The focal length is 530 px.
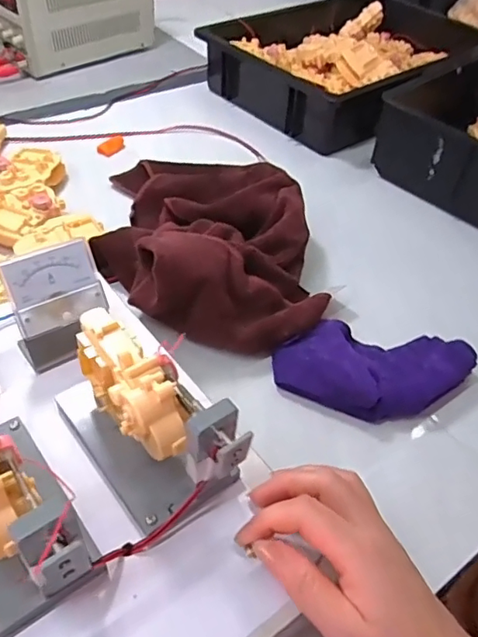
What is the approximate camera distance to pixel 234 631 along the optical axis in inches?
11.03

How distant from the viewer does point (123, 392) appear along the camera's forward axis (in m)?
0.296

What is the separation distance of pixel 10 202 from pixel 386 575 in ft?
1.740

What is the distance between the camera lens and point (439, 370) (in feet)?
1.570

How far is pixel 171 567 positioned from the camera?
30.2 centimetres

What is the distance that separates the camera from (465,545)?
1.304 ft

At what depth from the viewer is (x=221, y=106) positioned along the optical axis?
887mm

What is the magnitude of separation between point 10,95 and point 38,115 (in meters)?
0.091

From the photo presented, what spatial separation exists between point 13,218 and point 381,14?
83.0cm

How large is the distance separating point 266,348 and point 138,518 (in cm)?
22.3

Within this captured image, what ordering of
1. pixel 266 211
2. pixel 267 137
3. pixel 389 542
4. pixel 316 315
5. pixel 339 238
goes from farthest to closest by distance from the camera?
1. pixel 267 137
2. pixel 339 238
3. pixel 266 211
4. pixel 316 315
5. pixel 389 542

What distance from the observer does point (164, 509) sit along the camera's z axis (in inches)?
12.49

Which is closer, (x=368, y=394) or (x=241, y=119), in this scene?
(x=368, y=394)

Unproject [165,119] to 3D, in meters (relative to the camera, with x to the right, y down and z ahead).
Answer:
(-0.117, -0.316, 0.859)

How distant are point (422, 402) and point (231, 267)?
21.0 cm

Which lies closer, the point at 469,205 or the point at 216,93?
the point at 469,205

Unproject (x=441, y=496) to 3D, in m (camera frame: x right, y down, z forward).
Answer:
(0.164, 0.144, 0.430)

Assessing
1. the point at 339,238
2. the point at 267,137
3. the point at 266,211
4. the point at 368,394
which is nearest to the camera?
the point at 368,394

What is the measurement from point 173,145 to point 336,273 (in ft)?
1.082

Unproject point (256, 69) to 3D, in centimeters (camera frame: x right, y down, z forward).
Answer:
(2.6, -37.8, 82.7)

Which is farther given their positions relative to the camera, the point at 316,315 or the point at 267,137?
the point at 267,137

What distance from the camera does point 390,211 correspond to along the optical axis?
675mm

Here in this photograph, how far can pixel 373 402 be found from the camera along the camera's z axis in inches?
17.96
